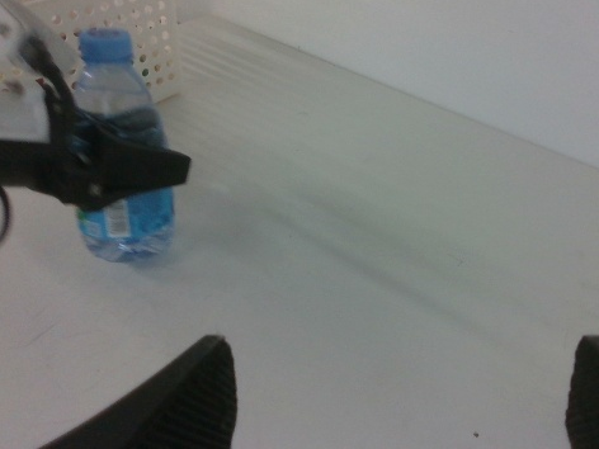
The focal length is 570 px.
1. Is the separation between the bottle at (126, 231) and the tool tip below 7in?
No
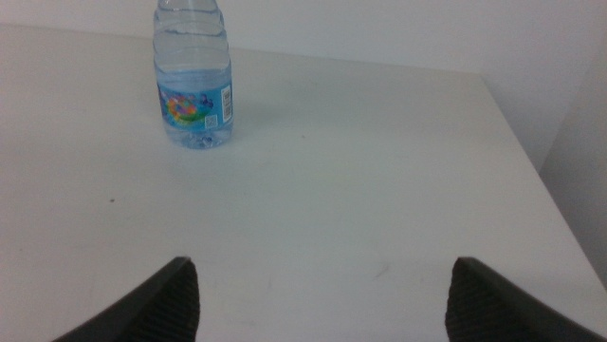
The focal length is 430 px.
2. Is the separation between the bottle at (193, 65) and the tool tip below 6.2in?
No
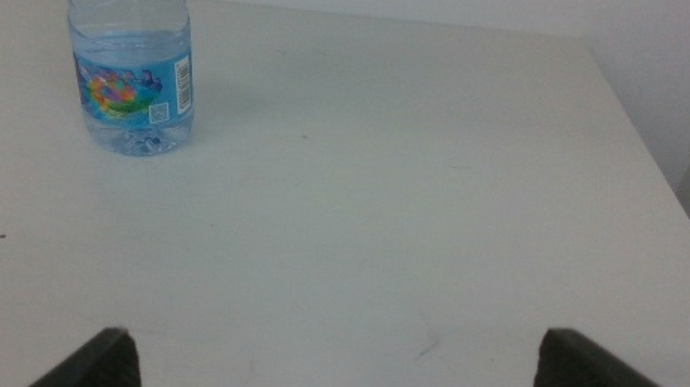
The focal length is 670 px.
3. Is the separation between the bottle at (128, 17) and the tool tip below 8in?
No
